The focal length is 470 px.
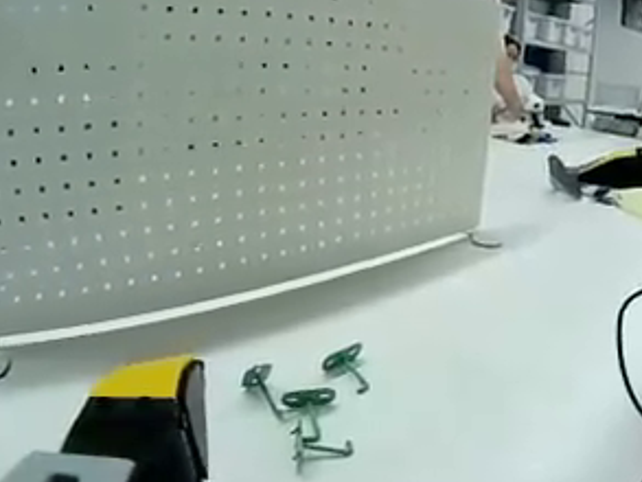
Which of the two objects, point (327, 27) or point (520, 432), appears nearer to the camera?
point (520, 432)

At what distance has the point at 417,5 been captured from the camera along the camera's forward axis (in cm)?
51.6

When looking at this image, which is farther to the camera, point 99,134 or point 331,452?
point 99,134

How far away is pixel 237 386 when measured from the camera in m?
0.411

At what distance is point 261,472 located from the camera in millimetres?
320

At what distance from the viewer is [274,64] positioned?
45.7 cm

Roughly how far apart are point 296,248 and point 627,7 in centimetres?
190.3

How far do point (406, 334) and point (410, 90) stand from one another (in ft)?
0.993

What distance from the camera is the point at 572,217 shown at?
2.637 ft

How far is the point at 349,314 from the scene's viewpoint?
1.725ft

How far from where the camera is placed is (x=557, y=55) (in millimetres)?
3851

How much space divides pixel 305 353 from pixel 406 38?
1.271 ft

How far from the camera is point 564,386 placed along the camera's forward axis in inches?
15.08

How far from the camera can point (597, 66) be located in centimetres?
435.8

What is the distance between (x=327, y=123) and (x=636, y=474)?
18.42 inches

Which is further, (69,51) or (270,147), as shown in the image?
(270,147)

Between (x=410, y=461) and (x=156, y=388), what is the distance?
28.2 centimetres

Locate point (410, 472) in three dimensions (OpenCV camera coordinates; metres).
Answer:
(0.055, 0.177, 0.317)

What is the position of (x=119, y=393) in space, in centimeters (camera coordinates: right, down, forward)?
(-4.8, 3.6, 9.7)

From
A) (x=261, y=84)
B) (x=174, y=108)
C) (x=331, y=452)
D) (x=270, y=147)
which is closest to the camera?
(x=331, y=452)

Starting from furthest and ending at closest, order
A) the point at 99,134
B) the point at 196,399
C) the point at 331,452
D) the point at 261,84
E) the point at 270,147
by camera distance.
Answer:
the point at 270,147, the point at 261,84, the point at 99,134, the point at 331,452, the point at 196,399

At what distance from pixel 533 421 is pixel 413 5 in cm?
48.6

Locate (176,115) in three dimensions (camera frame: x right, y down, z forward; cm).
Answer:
(-14.5, -11.3, 42.6)
